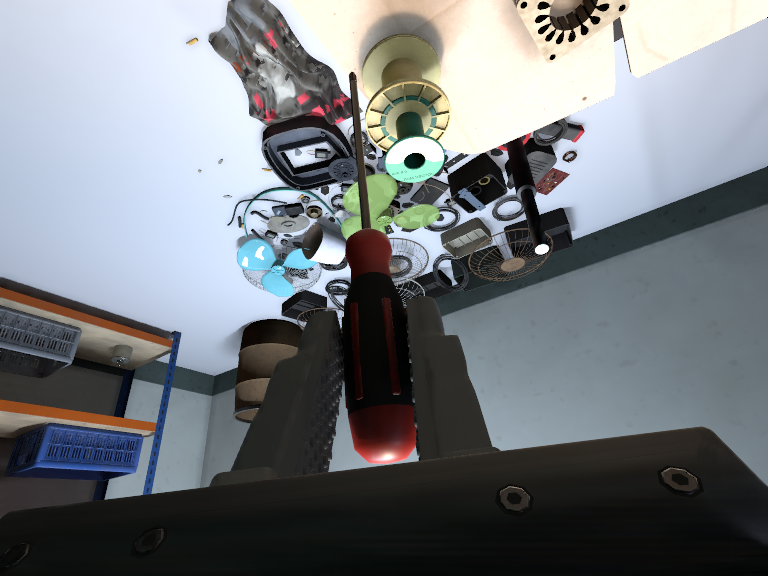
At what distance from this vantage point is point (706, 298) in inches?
56.19

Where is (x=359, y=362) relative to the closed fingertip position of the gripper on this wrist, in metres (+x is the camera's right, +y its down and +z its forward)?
(-0.005, 0.009, -0.018)

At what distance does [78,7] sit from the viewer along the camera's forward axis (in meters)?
0.891

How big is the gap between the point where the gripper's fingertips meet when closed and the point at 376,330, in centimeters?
1.4

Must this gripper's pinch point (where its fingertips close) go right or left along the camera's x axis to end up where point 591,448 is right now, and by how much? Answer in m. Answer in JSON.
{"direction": "right", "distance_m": 0.033}

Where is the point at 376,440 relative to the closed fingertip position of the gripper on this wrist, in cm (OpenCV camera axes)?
(0.1, 3.0, -2.9)

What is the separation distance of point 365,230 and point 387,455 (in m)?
0.082

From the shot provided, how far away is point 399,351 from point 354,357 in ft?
0.049

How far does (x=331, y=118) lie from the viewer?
113.2 centimetres

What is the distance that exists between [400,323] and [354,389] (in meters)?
0.028

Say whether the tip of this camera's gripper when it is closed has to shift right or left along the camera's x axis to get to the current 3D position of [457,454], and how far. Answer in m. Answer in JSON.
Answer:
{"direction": "right", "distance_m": 0.017}

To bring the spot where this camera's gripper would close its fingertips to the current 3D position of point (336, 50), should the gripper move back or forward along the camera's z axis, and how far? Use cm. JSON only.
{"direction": "forward", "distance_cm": 21.9}

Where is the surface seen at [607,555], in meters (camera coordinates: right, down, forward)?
(0.025, 0.030, 0.046)

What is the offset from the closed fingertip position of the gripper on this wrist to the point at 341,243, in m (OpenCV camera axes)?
(-0.154, -0.179, 1.388)

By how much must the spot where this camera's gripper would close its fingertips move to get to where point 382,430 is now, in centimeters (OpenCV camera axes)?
(0.3, 2.8, -2.9)

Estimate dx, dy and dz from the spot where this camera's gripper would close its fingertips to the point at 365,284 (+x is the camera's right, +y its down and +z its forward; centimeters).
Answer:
(-0.4, -1.6, -0.2)

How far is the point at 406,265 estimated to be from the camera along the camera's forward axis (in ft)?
6.067

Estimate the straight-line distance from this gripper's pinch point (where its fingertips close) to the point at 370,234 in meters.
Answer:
0.037

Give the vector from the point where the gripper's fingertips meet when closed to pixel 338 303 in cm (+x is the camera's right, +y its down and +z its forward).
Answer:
(-21.1, 5.8, 181.6)

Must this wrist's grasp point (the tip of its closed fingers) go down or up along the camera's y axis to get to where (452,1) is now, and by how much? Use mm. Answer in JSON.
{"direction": "up", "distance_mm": 250}
